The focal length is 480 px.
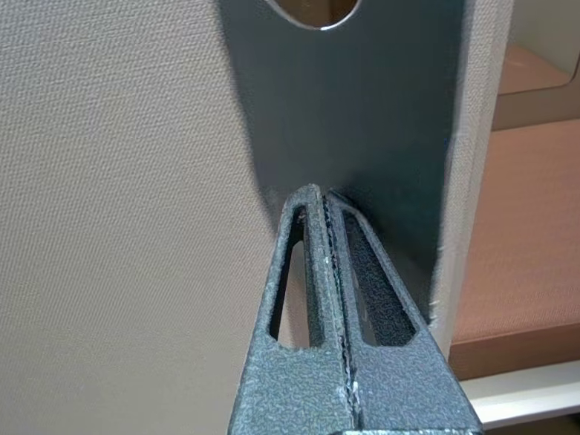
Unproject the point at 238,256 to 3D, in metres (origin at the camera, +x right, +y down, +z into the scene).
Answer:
(-0.025, 0.019, 0.232)

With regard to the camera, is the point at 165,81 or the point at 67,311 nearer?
the point at 165,81

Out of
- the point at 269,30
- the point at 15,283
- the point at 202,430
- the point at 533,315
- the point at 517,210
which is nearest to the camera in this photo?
the point at 269,30

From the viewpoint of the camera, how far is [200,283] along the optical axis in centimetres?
23.8

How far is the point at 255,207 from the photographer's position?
0.217 meters

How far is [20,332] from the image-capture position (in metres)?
0.233

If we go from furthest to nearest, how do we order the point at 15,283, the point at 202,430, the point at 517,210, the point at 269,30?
the point at 517,210 → the point at 202,430 → the point at 15,283 → the point at 269,30

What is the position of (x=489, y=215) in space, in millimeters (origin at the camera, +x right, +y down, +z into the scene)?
(301, -2, 732)

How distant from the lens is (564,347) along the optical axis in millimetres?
599

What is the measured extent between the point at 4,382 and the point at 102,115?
0.168m

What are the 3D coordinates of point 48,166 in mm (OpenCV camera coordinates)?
(-95, -20, 187)

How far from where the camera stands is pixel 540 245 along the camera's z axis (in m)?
0.673

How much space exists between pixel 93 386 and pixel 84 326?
0.161 feet

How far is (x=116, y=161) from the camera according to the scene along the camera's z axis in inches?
7.54

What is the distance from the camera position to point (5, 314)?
0.225 meters

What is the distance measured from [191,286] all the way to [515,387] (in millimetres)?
526

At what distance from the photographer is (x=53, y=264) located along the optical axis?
21.4cm

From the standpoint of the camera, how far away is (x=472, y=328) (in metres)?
0.574

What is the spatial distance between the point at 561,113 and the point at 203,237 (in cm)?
91.9

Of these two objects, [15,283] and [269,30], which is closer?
[269,30]

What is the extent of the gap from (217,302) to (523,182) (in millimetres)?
694

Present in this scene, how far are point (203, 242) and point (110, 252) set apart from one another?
0.138 feet

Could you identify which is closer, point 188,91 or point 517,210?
point 188,91
